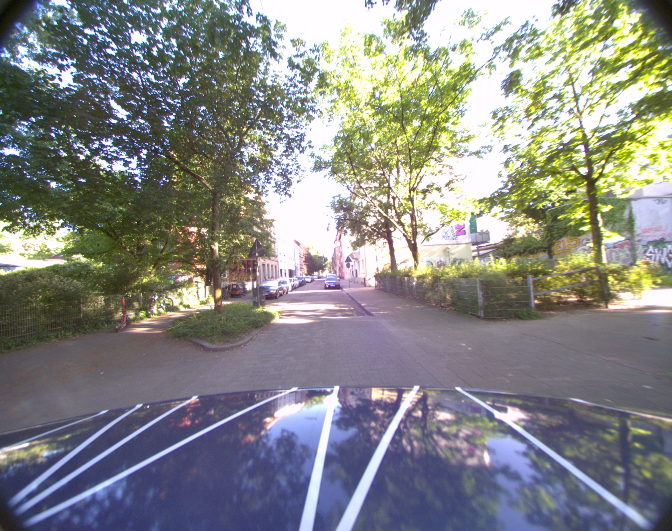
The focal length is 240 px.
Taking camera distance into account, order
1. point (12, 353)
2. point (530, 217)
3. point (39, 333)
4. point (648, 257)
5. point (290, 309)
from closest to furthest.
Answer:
point (12, 353) < point (39, 333) < point (290, 309) < point (648, 257) < point (530, 217)

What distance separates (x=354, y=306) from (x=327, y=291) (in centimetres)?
1093

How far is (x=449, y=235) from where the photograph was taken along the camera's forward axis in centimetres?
2473

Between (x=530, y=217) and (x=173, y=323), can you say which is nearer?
(x=173, y=323)

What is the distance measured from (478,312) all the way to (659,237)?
55.4 feet

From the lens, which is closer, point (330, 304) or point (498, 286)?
point (498, 286)

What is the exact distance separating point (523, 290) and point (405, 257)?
58.2 feet

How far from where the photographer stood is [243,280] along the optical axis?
23434mm

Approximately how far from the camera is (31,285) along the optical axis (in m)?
6.82

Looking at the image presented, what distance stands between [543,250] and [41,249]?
8995 centimetres

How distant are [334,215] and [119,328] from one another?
1298 centimetres

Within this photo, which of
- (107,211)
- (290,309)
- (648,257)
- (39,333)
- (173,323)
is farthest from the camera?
(648,257)

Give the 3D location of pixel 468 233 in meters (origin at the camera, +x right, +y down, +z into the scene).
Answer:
(13.79, -3.65, 24.84)

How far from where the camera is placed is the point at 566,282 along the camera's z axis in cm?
769

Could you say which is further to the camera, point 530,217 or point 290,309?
point 530,217

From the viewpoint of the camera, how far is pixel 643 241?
13.7 metres

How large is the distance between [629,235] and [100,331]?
25996 mm

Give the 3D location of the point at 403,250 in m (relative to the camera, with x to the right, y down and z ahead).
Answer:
(6.80, -1.81, 24.39)

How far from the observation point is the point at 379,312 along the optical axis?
9.87m

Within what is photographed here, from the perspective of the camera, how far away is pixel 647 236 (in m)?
13.7

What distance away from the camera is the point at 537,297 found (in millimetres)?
7393

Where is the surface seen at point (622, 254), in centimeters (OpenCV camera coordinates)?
(1648, -79, 1363)

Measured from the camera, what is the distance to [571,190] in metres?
9.44
